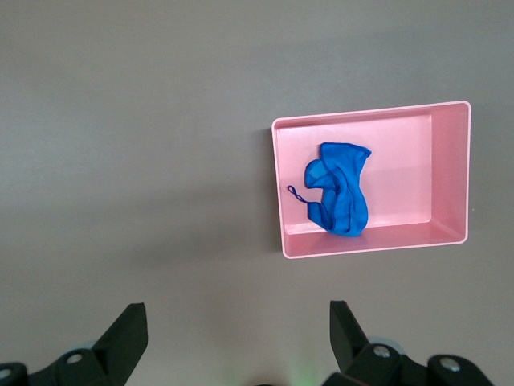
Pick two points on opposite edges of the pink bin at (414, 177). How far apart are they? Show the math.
Real size ≈ 33.5 cm
Edges: (277, 188), (468, 171)
Size in pixels = √((468 − 277)² + (188 − 171)²) = 192 px
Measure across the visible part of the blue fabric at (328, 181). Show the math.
Real size ≈ 16.6 cm
Edges: (326, 229), (330, 142)
Size in pixels = √((330 − 326)² + (229 − 142)²) = 87 px
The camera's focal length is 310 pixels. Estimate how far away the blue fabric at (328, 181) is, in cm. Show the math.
Depth = focal length × real size ÷ size in pixels = 310 × 16.6 ÷ 87 = 59.1 cm
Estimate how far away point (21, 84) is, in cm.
59.3
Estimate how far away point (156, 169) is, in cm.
61.8
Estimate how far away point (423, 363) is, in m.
0.684
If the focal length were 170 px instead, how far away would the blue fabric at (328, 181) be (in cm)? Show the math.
Depth = focal length × real size ÷ size in pixels = 170 × 16.6 ÷ 87 = 32.4 cm
